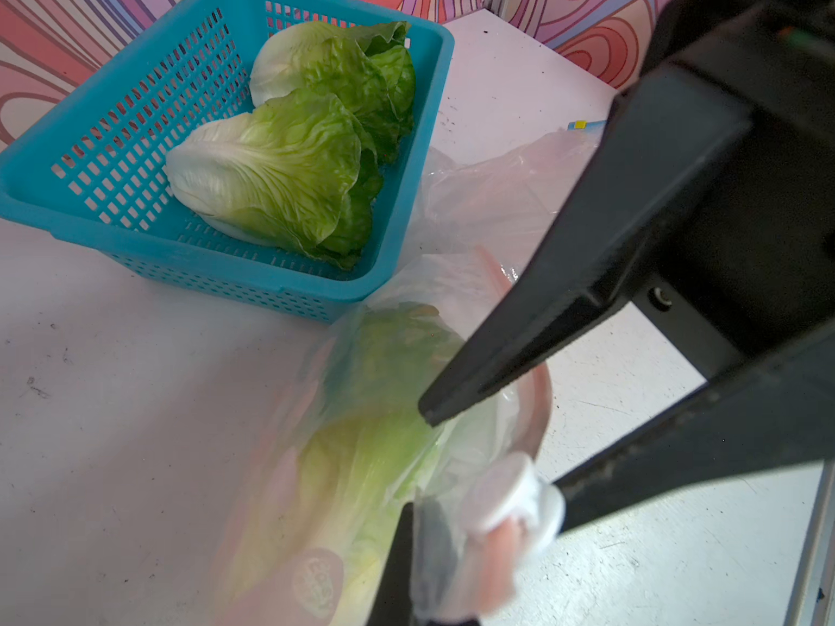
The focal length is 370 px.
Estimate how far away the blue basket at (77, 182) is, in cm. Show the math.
Physical span ≈ 26.2 cm
Edges: (74, 92), (418, 183)
Span in pixels = sqrt((418 - 74)^2 + (183 - 92)^2) = 356 px
Distance from the camera = focal length * physical span / span in pixels = 370 * 26.2 / 356 = 27.2 cm
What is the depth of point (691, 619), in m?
0.258
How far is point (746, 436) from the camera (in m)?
0.061
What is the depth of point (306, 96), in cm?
29.7
